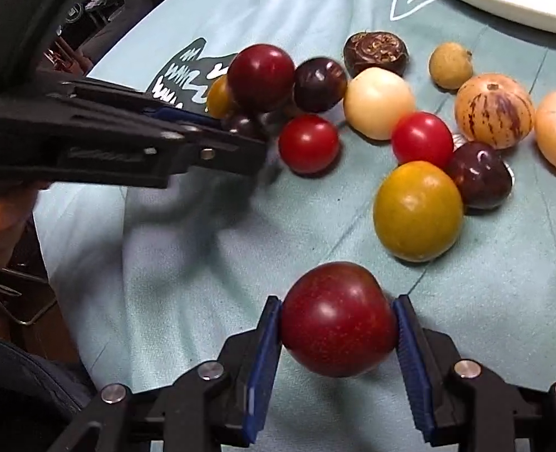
For the spot at (452, 384) versus the dark red round plum at (339, 316), closer to the camera is the spot at (452, 384).
The dark red round plum at (339, 316) and the spot at (324, 34) sit about 8.9 in from each other.
Along the camera's viewing axis, the spot at (133, 230) is 8.7 in out.
As the crow flies, the spot at (532, 399) to the spot at (523, 132) is 4.8 in.
Relative to the camera, the spot at (523, 132) is deeper than the spot at (532, 399) by 2.6 in.
In this image, the depth of the spot at (224, 252) is roughly 7.2 in.
